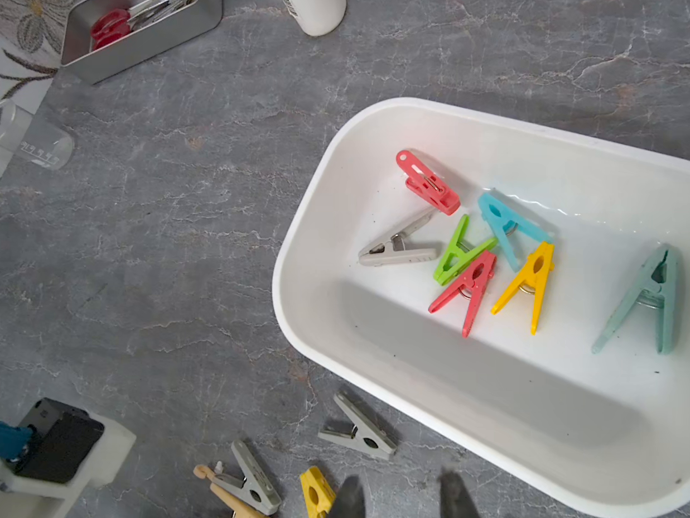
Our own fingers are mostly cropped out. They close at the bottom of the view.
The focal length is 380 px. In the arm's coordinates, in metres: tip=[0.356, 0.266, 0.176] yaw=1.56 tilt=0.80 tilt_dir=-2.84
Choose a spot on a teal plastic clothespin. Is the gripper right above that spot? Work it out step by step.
Teal plastic clothespin: pixel (652, 292)
Where the gripper would land: (472, 445)
Error right in the image: about 0.109 m
Error up in the image: about 0.082 m
Image right, in the arm's axes = (cos(yaw), sin(yaw)) = (cos(1.56), sin(1.56)) = (0.011, 1.000)
Image up, in the arm's axes = (-sin(yaw), cos(yaw)) = (-1.000, 0.011)
Move = error right * image right + error up * image up = 0.109 * (0.011, 1.000) + 0.082 * (-1.000, 0.011) = (-0.081, 0.110) m
Target = tip + move = (0.356, 0.266) + (-0.081, 0.110) = (0.275, 0.376) m
Length of the move = sqrt((-0.081)^2 + 0.110^2) = 0.137 m
Lined up (within 0.02 m)? 0.137 >= 0.02, so no
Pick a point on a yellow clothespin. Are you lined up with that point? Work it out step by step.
Yellow clothespin: pixel (533, 276)
Where the gripper would land: (472, 445)
Error right in the image: about 0.045 m
Error up in the image: about 0.096 m
Image right, in the arm's axes = (cos(yaw), sin(yaw)) = (cos(1.56), sin(1.56)) = (0.011, 1.000)
Image up, in the arm's axes = (-sin(yaw), cos(yaw)) = (-1.000, 0.011)
Move = error right * image right + error up * image up = 0.045 * (0.011, 1.000) + 0.096 * (-1.000, 0.011) = (-0.096, 0.046) m
Target = tip + move = (0.356, 0.266) + (-0.096, 0.046) = (0.260, 0.312) m
Length of the move = sqrt((-0.096)^2 + 0.046^2) = 0.106 m
Lined up (within 0.02 m)? 0.106 >= 0.02, so no
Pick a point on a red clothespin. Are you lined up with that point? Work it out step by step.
Red clothespin: pixel (425, 185)
Where the gripper would land: (472, 445)
Error right in the image: about -0.021 m
Error up in the image: about 0.160 m
Image right, in the arm's axes = (cos(yaw), sin(yaw)) = (cos(1.56), sin(1.56)) = (0.011, 1.000)
Image up, in the arm's axes = (-sin(yaw), cos(yaw)) = (-1.000, 0.011)
Move = error right * image right + error up * image up = -0.021 * (0.011, 1.000) + 0.160 * (-1.000, 0.011) = (-0.160, -0.019) m
Target = tip + move = (0.356, 0.266) + (-0.160, -0.019) = (0.196, 0.247) m
Length of the move = sqrt((-0.160)^2 + (-0.019)^2) = 0.161 m
Lined up (within 0.02 m)? 0.161 >= 0.02, so no
